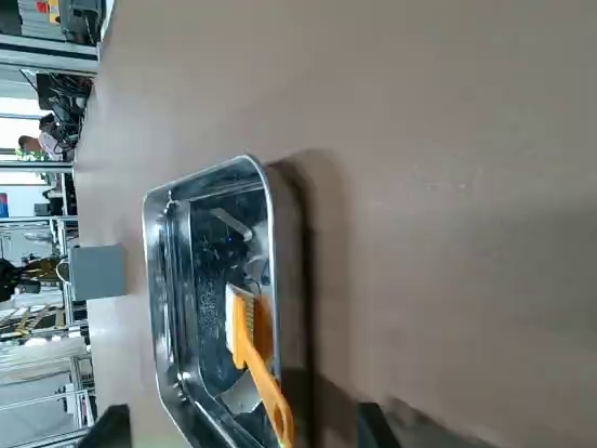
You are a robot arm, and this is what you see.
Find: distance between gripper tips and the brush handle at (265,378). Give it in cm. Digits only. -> 3.5
